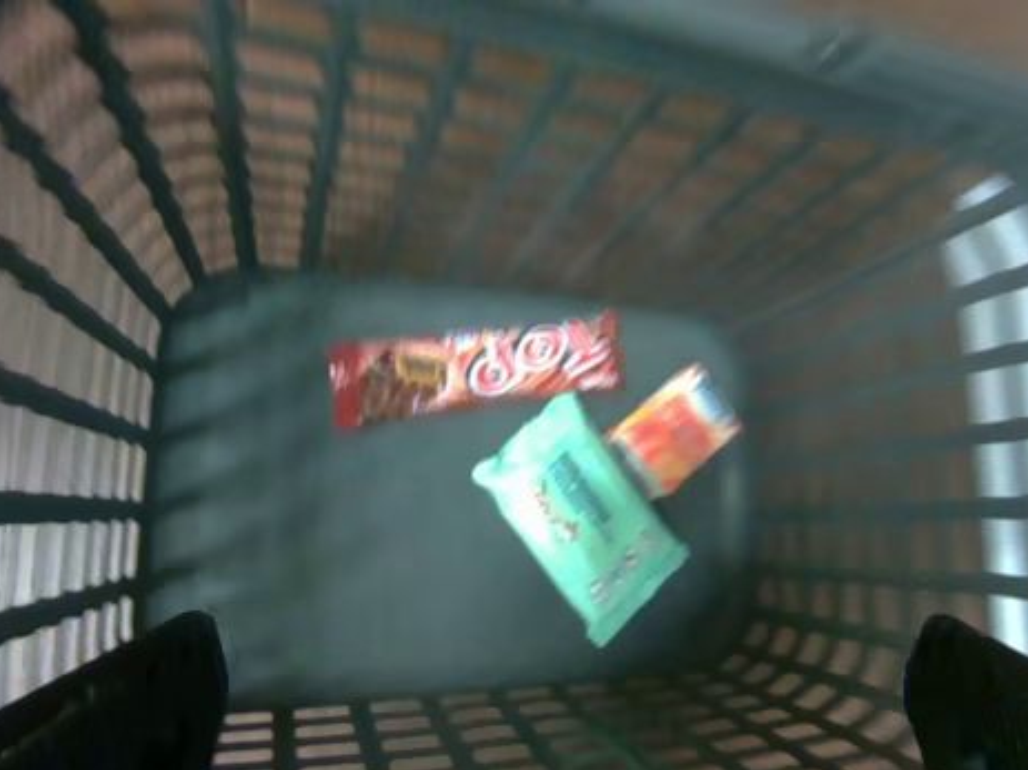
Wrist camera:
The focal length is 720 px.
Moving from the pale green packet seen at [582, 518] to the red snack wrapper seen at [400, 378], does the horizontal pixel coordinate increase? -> No
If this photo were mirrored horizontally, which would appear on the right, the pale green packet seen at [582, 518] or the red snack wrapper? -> The red snack wrapper
